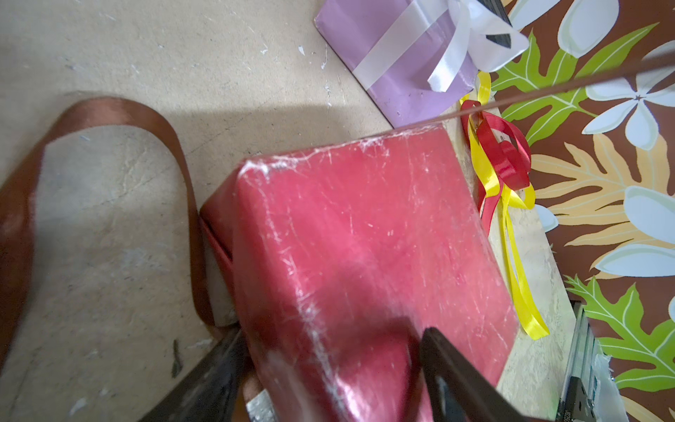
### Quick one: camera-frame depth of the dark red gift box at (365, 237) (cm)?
approx. 9.0 cm

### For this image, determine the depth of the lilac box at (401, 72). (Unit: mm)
approx. 207 mm

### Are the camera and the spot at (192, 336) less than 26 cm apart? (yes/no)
yes

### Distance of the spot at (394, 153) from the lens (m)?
approx. 0.116 m

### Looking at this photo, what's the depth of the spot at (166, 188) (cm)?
approx. 12.1 cm

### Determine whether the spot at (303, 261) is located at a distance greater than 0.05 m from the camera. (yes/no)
yes

